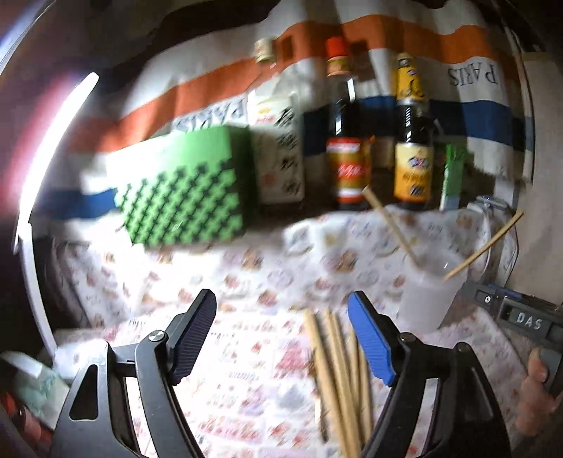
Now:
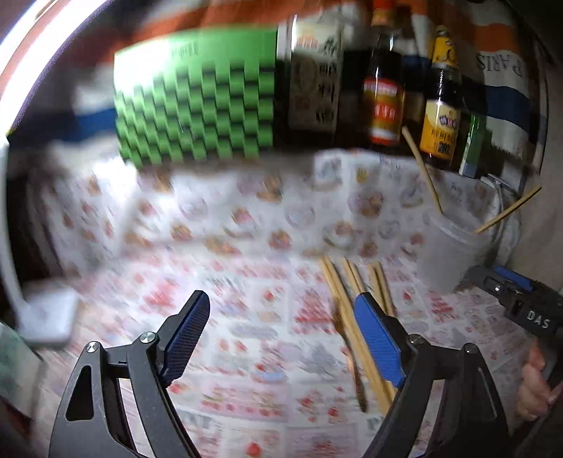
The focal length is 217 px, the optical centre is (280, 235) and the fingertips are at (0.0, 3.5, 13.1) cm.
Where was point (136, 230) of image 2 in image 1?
[148, 292]
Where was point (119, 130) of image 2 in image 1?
[123, 218]
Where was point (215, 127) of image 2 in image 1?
[193, 218]
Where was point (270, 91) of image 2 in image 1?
[231, 186]
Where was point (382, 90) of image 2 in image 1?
[344, 149]
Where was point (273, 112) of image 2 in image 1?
[239, 200]
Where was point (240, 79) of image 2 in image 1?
[206, 178]
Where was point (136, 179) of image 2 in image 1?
[145, 254]
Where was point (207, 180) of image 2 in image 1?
[198, 256]
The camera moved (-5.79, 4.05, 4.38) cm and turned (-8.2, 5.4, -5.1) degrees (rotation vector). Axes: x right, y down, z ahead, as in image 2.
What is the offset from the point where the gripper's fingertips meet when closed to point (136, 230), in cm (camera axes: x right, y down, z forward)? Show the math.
In image 1: (148, 292)
Lens distortion: too large to triangulate
Estimated depth ≈ 26.7 cm
Right of the camera ≈ -21.1 cm
Down from the camera ≈ -0.7 cm
Offset = (right, down, depth) - fingertips = (-21.1, -0.7, 26.7) - (0.0, 3.5, 13.1) = (-21.1, -4.2, 13.6) cm
Between the fingers? no
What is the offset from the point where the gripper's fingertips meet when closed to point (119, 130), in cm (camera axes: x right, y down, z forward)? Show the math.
In image 1: (123, 218)
Lens distortion: too large to triangulate
Estimated depth ≈ 17.1 cm
Right of the camera ≈ -18.0 cm
Down from the camera ≈ -11.7 cm
Offset = (right, down, depth) - fingertips = (-18.0, -11.7, 17.1) - (0.0, 3.5, 13.1) = (-18.0, -15.2, 4.0) cm
Between the fingers? no
